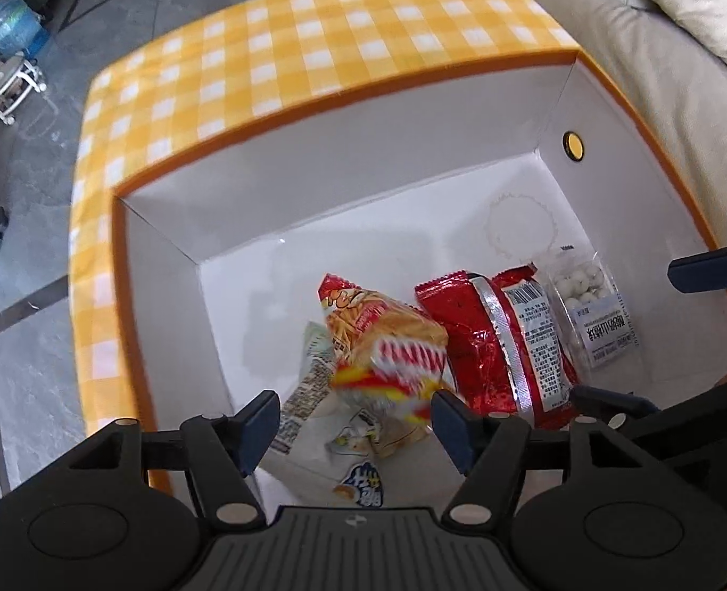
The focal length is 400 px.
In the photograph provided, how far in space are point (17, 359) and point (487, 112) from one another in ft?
3.615

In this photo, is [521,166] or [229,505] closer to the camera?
[229,505]

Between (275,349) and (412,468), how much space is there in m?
0.118

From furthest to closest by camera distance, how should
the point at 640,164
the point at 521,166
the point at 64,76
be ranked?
the point at 64,76, the point at 521,166, the point at 640,164

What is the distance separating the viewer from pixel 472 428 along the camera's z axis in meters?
0.105

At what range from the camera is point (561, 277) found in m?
0.241

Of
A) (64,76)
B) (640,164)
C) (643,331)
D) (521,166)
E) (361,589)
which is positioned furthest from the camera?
(64,76)

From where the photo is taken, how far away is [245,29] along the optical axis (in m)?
0.365

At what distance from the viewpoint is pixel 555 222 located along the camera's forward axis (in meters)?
0.270

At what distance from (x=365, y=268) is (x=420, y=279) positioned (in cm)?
3.8

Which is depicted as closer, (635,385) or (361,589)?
(361,589)

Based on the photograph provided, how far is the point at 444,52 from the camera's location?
0.330 m

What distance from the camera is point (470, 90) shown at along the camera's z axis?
0.201 metres

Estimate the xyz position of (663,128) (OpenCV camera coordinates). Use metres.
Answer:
(0.400, -0.224, 0.382)

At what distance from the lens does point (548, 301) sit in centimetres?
23.4

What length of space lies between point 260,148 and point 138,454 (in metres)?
0.166

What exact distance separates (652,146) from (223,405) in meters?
0.301

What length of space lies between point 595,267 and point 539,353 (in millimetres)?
85

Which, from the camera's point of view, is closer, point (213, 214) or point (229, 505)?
point (229, 505)

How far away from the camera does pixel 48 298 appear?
0.745 metres

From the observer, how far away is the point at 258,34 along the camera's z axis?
1.178 feet

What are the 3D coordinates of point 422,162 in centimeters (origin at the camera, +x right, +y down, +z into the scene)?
(4.0, -9.1, 25.9)

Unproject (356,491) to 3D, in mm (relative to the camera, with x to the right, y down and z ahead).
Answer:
(-3, 95, 176)
